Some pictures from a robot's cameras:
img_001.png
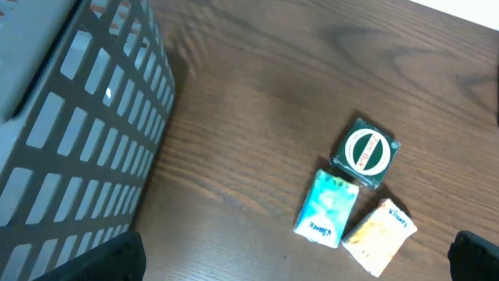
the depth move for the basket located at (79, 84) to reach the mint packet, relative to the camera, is farther
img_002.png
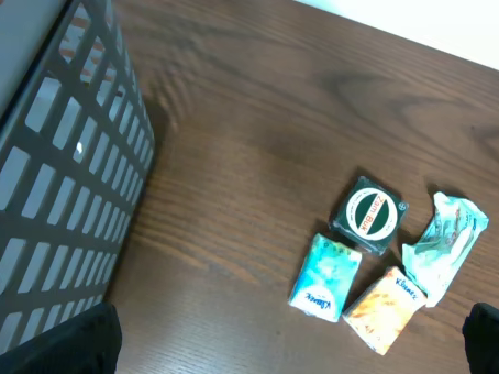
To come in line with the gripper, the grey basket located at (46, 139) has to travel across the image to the right.
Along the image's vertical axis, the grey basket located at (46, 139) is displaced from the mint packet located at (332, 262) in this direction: up.
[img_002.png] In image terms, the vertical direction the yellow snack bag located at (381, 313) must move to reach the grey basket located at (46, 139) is up.
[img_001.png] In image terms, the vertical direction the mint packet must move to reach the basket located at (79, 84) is up.
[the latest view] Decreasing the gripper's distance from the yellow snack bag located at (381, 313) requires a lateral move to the right.
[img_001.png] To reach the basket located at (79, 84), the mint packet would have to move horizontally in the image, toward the left.
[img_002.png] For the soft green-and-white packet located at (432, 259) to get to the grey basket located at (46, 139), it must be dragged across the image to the left.
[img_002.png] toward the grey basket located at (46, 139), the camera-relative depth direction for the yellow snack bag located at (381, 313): closer
